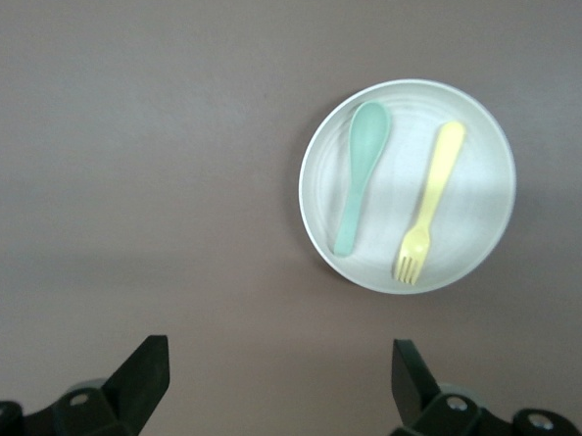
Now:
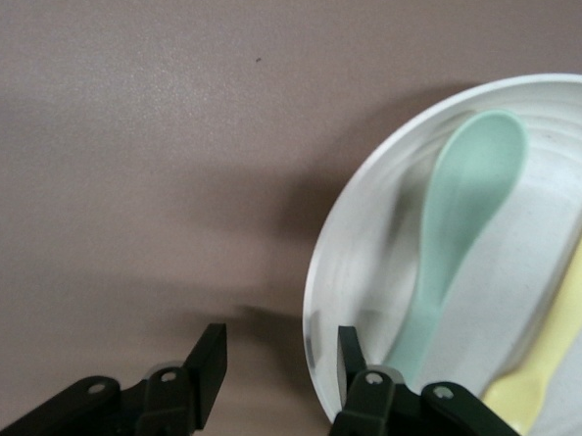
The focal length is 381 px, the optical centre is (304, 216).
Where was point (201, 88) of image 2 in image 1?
[241, 113]
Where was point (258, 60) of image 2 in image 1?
[265, 95]
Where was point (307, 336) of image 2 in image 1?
[303, 214]
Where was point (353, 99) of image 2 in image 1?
[311, 105]
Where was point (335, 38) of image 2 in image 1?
[298, 79]
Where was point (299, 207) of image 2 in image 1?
[294, 160]
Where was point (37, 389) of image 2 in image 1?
[187, 264]
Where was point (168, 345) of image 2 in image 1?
[243, 235]
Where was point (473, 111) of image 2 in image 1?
[364, 101]
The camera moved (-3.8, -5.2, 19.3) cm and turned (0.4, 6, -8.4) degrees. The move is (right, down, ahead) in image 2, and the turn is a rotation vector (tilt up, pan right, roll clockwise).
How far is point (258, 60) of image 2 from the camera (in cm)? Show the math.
Same point in image 1: (265, 95)
Lens distortion: small
Without the rotation = (265, 95) rotated by (-0.4, -6, 8.4) degrees = (243, 89)
Parallax in y = 89 - 60 = 29 px
Pixels from centre = 89 - 216 = -127 px
Depth = (focal length × move down - pixels from centre × move ahead) / parallax = (381 × (-5.2) - (-127) × 19.3) / 29 = (-1981.2 - (-2451.1)) / 29 = 469.9 / 29 = 16.2 cm
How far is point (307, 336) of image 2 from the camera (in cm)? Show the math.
Same point in image 1: (303, 214)
Lens distortion: small
Without the rotation = (303, 214) rotated by (-0.4, -6, 8.4) degrees = (263, 214)
Parallax in y = 214 - 336 = -122 px
Pixels from centre = 214 - 216 = -2 px
Depth = (focal length × move down - pixels from centre × move ahead) / parallax = (381 × (-5.2) - (-2) × 19.3) / (-122) = (-1981.2 - (-38.6)) / (-122) = -1942.6 / (-122) = 15.9 cm
